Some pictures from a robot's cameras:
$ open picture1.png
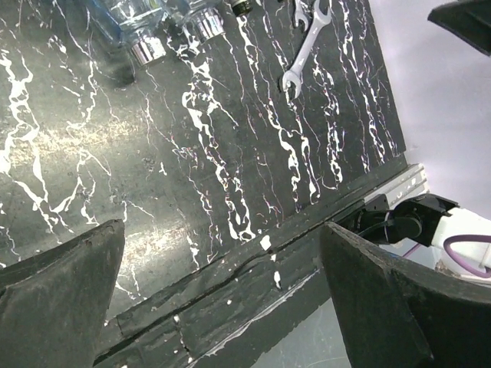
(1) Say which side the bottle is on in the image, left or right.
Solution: Left
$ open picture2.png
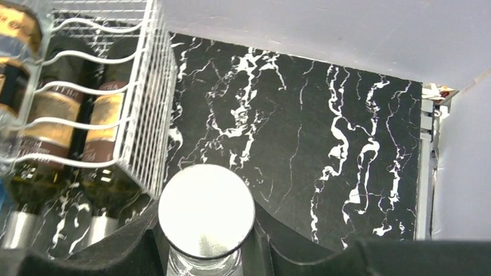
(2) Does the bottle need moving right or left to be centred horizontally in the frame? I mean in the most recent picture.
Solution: Right
